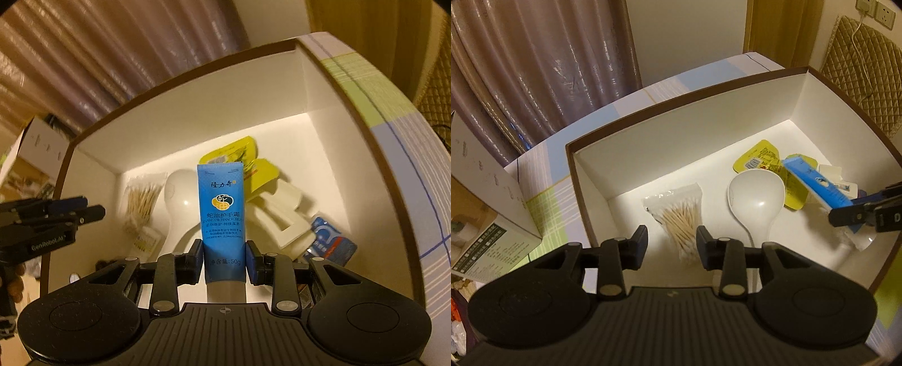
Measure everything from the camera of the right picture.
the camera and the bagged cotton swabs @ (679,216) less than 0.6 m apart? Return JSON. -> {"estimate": true}
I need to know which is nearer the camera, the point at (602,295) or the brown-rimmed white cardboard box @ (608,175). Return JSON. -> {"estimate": "point at (602,295)"}
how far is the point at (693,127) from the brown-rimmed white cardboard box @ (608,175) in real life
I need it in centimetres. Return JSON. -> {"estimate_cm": 11.0}
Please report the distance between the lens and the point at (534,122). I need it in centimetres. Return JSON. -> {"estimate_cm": 106.4}
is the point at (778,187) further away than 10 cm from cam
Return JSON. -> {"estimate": true}
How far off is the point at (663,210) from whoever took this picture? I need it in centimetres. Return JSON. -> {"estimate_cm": 24.7}
